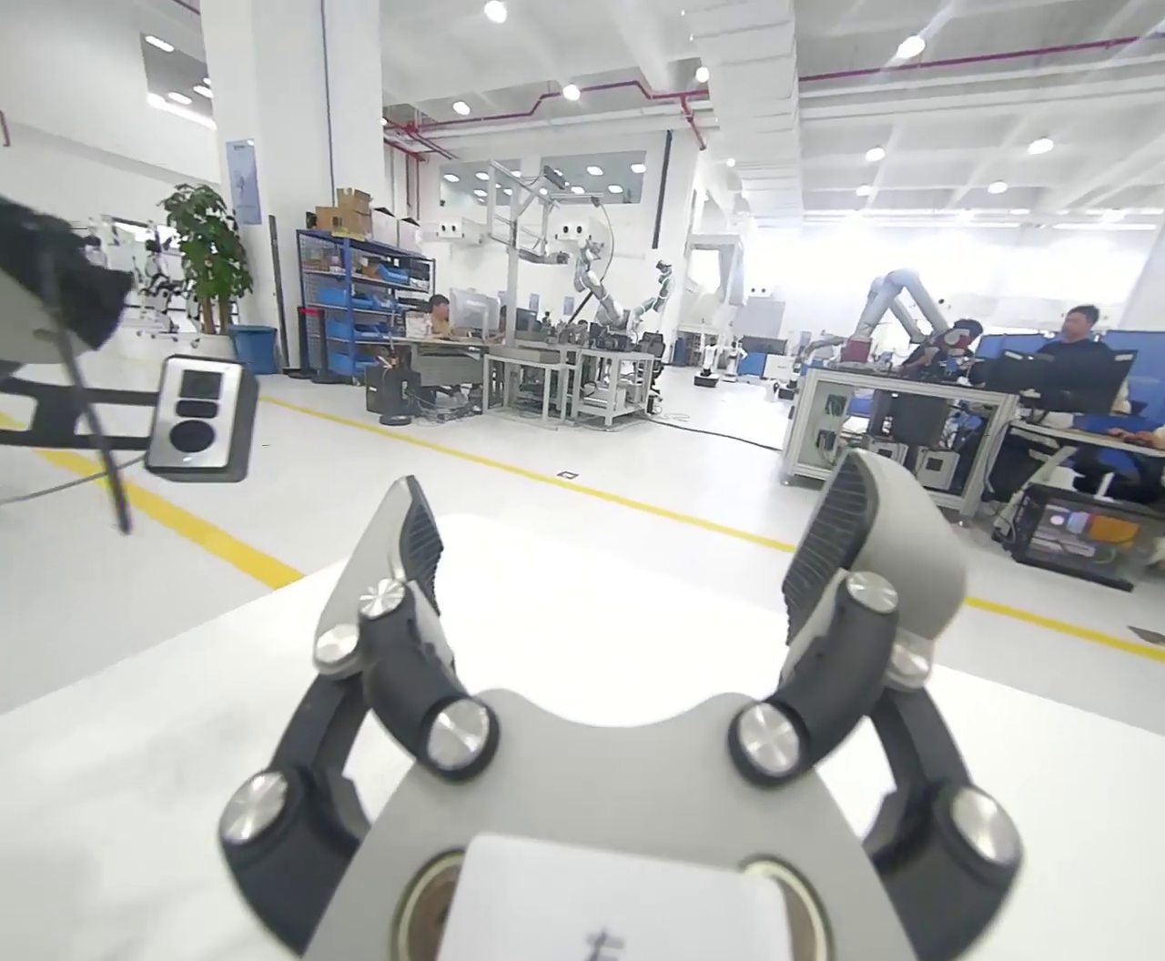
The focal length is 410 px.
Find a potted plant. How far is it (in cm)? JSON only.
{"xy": [196, 211], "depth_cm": 390.8}
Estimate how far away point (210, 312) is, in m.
4.242
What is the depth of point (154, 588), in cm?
137.5
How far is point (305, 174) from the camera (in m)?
3.880
